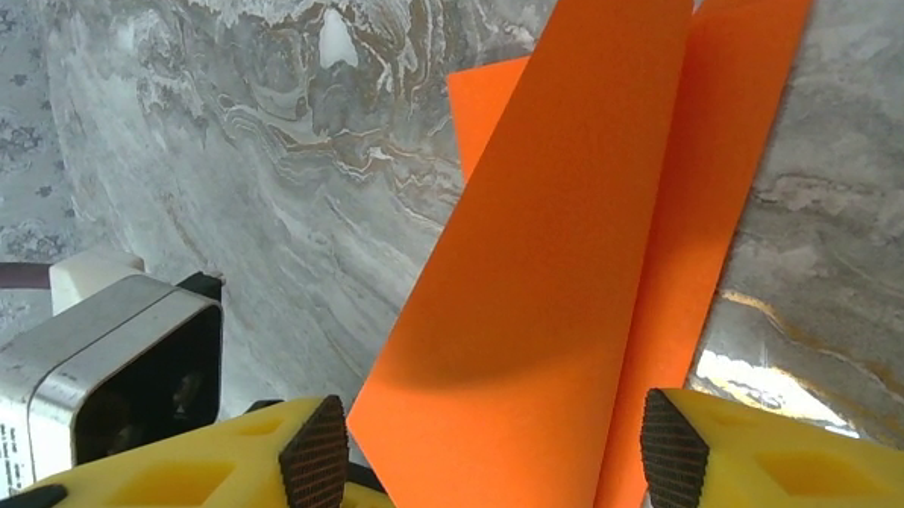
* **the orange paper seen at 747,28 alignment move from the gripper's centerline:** 0.039 metres right, then 0.057 metres up
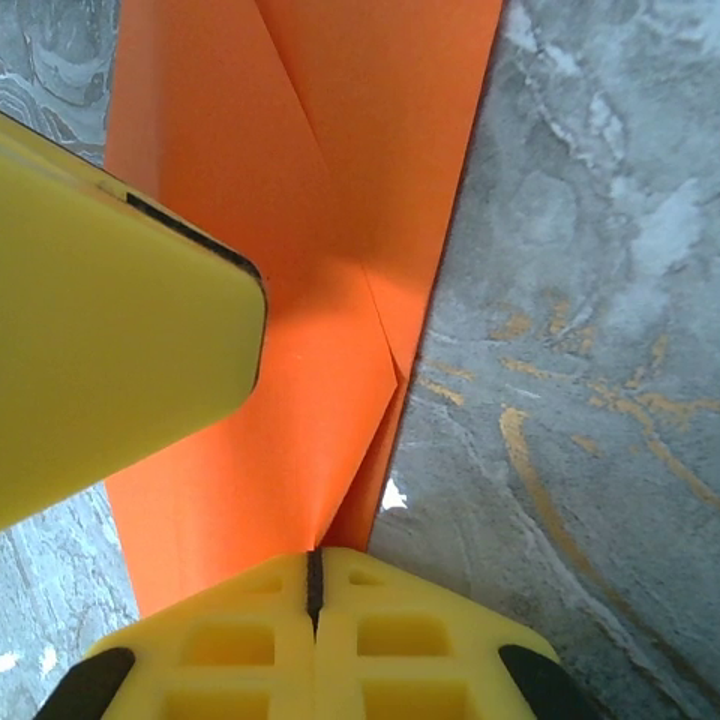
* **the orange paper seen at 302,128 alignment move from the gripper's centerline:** 0.002 metres left, then 0.066 metres up
